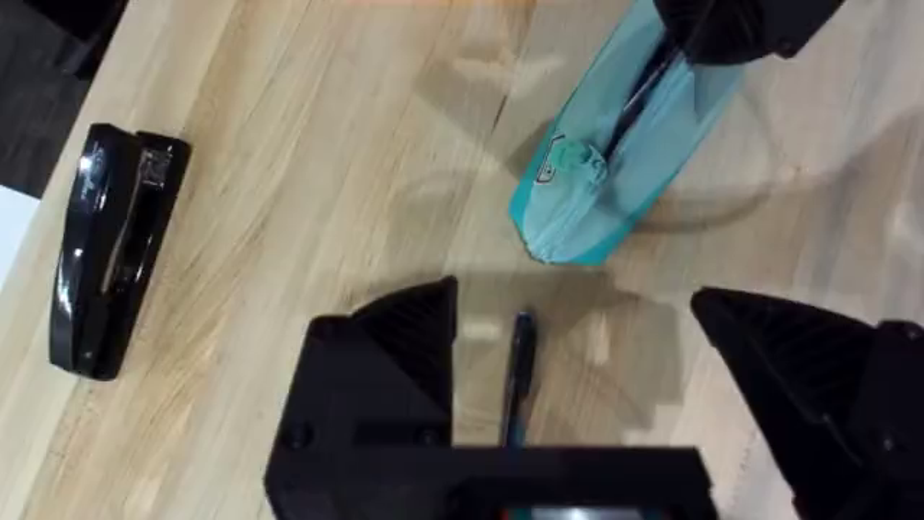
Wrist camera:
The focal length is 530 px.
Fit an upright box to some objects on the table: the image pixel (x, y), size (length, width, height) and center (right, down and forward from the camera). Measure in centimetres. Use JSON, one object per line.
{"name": "black stapler", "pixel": [126, 187], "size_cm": [17.7, 3.7, 6.2], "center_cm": [-24.3, -0.7, 36.3]}

